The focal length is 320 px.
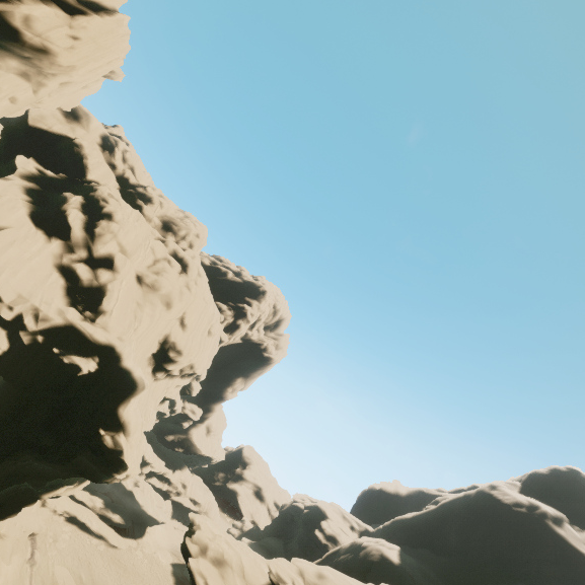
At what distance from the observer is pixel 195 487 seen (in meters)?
67.0

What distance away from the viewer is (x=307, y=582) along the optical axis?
67.6 ft

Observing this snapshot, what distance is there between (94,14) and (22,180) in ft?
50.3

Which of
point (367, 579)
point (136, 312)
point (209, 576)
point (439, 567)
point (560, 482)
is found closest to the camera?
point (209, 576)

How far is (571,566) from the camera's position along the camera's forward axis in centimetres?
3865

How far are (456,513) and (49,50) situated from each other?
7100cm

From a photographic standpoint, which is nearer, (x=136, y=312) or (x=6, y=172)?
(x=136, y=312)

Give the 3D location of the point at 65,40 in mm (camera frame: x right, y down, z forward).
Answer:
(-16644, -18445, 24270)

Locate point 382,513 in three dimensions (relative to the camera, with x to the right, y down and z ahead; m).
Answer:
(19.34, 47.59, 68.61)

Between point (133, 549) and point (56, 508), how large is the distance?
12023 millimetres

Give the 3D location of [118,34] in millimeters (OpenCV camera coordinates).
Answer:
(-14340, -21106, 27203)

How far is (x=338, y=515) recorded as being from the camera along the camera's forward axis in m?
53.6

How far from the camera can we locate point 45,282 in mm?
23332

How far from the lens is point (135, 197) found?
142 feet

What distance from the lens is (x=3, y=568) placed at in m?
30.5

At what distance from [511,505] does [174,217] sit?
62634mm

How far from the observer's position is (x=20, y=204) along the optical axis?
26.2m

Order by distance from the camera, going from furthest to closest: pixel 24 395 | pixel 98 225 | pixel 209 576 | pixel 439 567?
1. pixel 439 567
2. pixel 98 225
3. pixel 209 576
4. pixel 24 395

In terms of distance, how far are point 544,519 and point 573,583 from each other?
253 inches

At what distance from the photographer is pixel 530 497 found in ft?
159

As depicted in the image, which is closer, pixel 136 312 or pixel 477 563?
pixel 136 312

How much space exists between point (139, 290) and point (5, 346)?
1161 centimetres

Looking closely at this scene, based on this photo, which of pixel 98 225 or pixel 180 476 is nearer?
pixel 98 225
